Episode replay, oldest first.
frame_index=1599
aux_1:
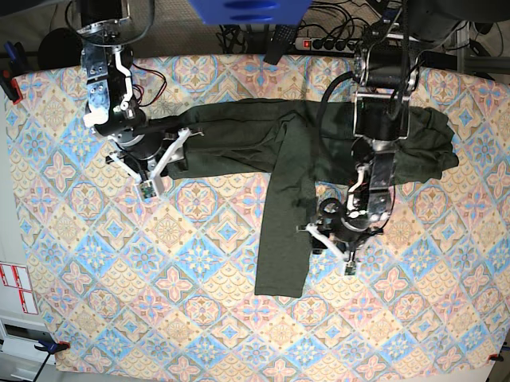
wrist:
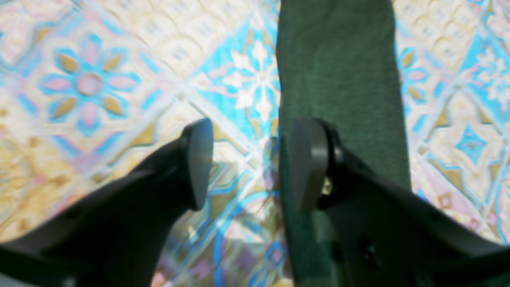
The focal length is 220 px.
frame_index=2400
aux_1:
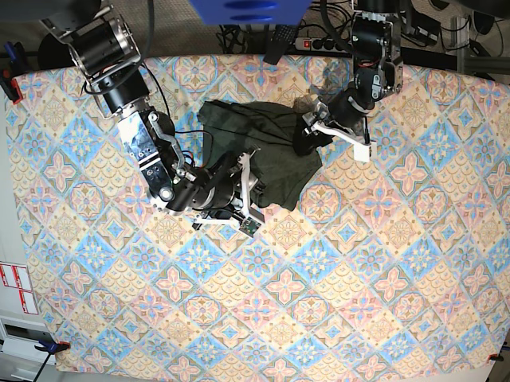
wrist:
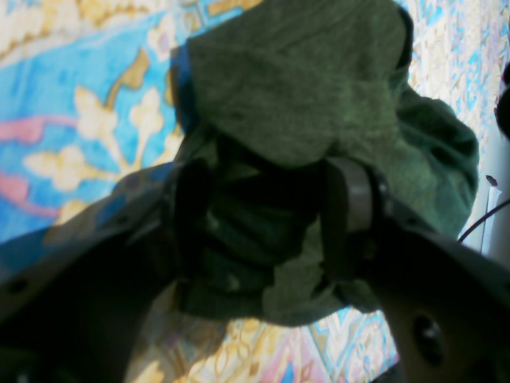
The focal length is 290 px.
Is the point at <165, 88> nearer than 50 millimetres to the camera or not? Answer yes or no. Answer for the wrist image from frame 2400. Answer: no
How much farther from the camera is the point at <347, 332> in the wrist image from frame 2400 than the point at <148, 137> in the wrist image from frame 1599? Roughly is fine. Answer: 87 millimetres
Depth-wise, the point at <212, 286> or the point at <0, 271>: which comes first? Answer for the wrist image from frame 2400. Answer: the point at <0, 271>
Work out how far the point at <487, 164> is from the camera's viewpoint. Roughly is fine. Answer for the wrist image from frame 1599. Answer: ~187 millimetres
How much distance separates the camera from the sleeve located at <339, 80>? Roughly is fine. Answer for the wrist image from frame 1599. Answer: ~175 millimetres
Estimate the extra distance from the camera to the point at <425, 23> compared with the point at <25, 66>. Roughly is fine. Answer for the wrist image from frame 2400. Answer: ~201 millimetres
